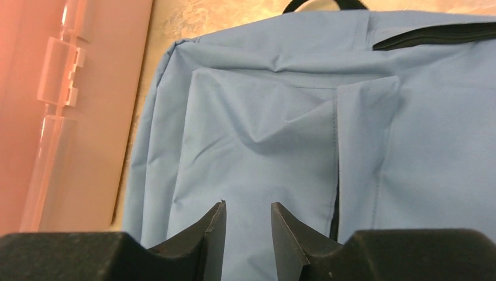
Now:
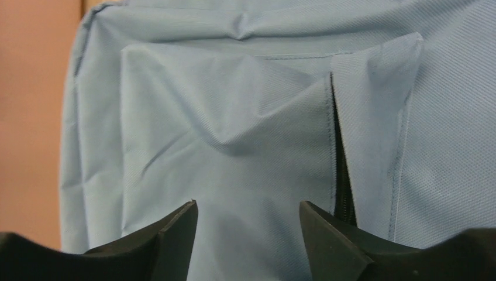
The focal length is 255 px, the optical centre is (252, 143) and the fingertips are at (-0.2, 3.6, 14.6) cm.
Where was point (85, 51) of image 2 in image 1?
[165, 69]
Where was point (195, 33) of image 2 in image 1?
[245, 65]
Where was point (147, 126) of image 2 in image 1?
[202, 126]
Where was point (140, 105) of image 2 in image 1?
[199, 111]
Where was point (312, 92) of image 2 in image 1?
[324, 111]
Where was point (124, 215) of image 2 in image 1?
[175, 191]
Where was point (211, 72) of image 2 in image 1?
[253, 92]
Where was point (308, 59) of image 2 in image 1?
[323, 89]
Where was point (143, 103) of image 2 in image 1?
[202, 109]
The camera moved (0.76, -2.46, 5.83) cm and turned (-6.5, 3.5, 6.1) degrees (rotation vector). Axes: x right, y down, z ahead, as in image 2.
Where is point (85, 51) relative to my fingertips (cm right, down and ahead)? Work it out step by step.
Same point in image 1: (165, 69)
Lens distortion: small
Without the rotation = (165, 69) rotated by (6.5, -3.5, -6.1) degrees = (134, 46)
Shift in x = 134 - 85 = 49 px
Pixels from centre = 134 - 252 = -118 px
Depth = (focal length * move right - pixels from centre * move ahead) / shift = (255 * 0.76 - (-118) * 5.83) / 49 = (193.8 - (-687.94)) / 49 = 881.74 / 49 = 18.0 cm
Right of the camera: about -12.0 cm
Down from the camera: about -6.6 cm
From the fingertips = (right, down, depth) - fingertips = (-12.0, -6.6, 18.0) - (-0.2, 3.6, 14.6) = (-11.8, -10.2, 3.4) cm
Between the fingers? no
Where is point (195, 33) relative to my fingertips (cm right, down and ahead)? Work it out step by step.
Same point in image 1: (245, 65)
Lens distortion: small
Without the rotation = (245, 65) rotated by (6.5, -3.5, -6.1) degrees = (218, 34)
Shift in x = 218 - 195 = 23 px
Pixels from centre = 218 - 252 = -34 px
Depth = (focal length * move right - pixels from centre * move ahead) / shift = (255 * 0.76 - (-34) * 5.83) / 23 = (193.8 - (-198.22)) / 23 = 392.02 / 23 = 17.0 cm
Right of the camera = (x - centre x) * depth / focal length = (195 - 252) * 17.0 / 255 = -3.8 cm
Down from the camera = (y - centre y) * depth / focal length = (33 - 143) * 17.0 / 255 = -7.3 cm
From the fingertips = (right, down, depth) - fingertips = (-3.8, -7.3, 17.0) - (-0.2, 3.6, 14.6) = (-3.6, -10.9, 2.4) cm
Between the fingers? no
